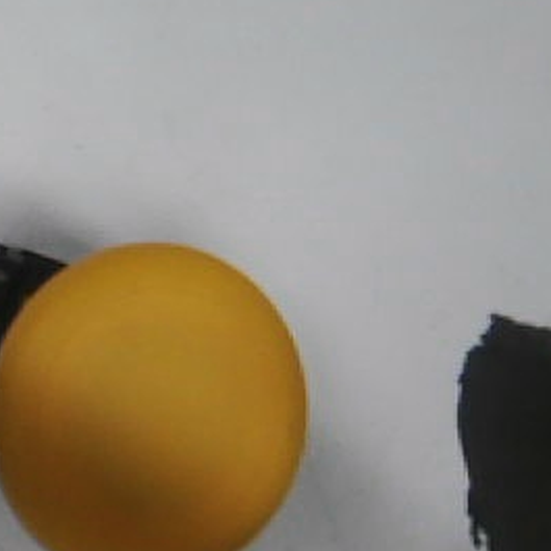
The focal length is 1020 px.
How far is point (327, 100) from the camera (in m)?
0.21
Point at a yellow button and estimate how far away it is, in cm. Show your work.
Position in the image: (144, 408)
Opposite edges: (3, 485), (291, 341)
Span in the image = sqrt((291 - 3)^2 + (485 - 341)^2) = 322 px
Actual span: about 3.8 cm
Depth = focal length * actual span / span in the image = 1020 * 3.8 / 322 = 12.0 cm
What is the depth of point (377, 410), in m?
0.21
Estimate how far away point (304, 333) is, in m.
0.20
